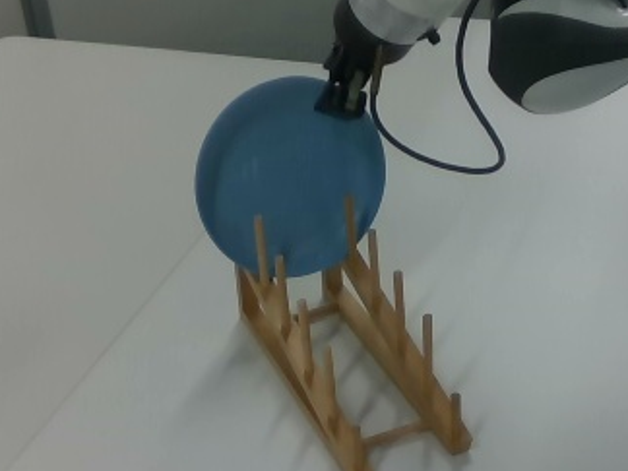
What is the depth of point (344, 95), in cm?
102.7
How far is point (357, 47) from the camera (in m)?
0.991
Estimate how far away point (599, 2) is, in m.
0.837
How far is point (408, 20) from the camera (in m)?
0.919
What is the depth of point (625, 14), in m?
0.829
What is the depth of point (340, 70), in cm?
106.5
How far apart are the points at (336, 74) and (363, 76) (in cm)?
4.2
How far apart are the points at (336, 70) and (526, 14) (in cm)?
24.8
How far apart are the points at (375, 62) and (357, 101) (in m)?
0.039
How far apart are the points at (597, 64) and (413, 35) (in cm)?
17.0
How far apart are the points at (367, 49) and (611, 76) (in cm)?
22.5
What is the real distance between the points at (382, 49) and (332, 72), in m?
0.087
